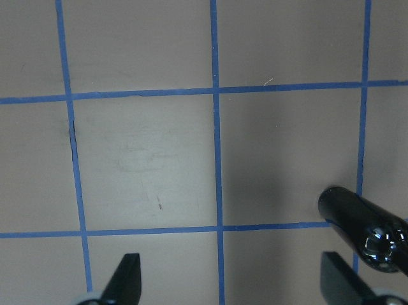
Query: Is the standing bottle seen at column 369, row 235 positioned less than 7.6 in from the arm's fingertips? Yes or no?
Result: no
